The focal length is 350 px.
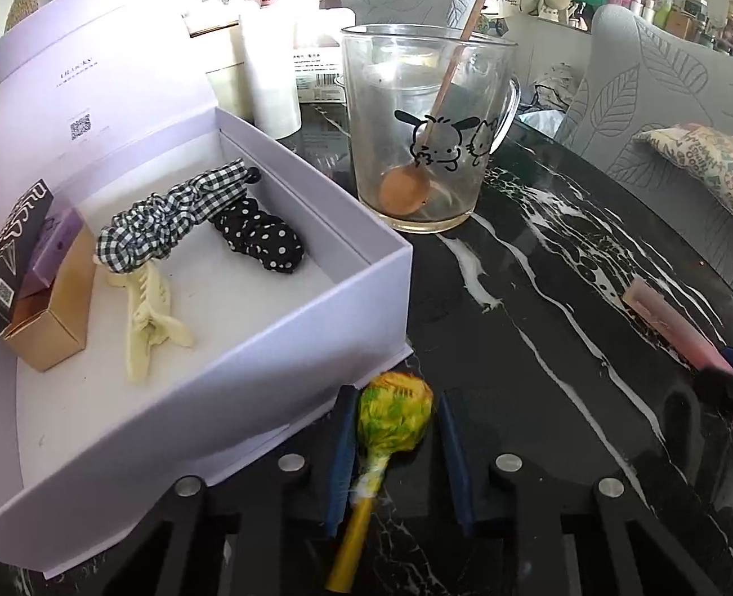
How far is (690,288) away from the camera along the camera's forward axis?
0.159 meters

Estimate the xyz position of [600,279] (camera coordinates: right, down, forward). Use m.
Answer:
(0.135, -0.012, 0.167)

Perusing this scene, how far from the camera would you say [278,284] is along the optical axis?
167mm

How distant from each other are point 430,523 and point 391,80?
0.169m

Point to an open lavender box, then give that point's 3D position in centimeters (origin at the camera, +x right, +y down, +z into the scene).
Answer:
[229,405], at (-3.9, 2.9, 8.8)

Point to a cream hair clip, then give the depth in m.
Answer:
[147,315], 0.134 m

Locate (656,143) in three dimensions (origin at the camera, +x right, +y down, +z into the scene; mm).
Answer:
(314, -176, 252)

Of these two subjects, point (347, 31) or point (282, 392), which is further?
point (347, 31)

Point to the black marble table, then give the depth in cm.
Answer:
[567,434], 11.4 cm

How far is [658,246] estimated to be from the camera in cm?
18.7

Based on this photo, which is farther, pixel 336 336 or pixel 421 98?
pixel 421 98

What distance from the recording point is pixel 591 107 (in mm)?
368

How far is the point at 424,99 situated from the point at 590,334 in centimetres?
13.4

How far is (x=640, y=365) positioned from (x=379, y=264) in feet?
0.468

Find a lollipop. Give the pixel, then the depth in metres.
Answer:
[395,414], 0.102 metres

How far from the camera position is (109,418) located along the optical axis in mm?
122

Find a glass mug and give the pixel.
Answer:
(432, 124)

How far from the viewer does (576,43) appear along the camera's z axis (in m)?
1.292

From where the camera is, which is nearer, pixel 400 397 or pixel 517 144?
pixel 400 397

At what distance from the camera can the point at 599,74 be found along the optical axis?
33.7 centimetres

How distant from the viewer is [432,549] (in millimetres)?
92

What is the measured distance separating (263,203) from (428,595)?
21.3 cm
